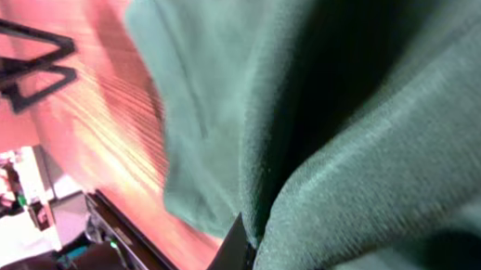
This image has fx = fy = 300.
[request] Looking at this wrist-camera photo, should the end effector go up or down to be pointed right at the green cloth located at [359, 64]?
[reply] up
[request] Should the TCP slide left or right to align with the green cloth located at [359, 64]?
[reply] right
[request] What forward distance along the gripper's axis separates the fingertips from the green cloth located at [359, 64]? Use centimetres.
[reply] 6.3
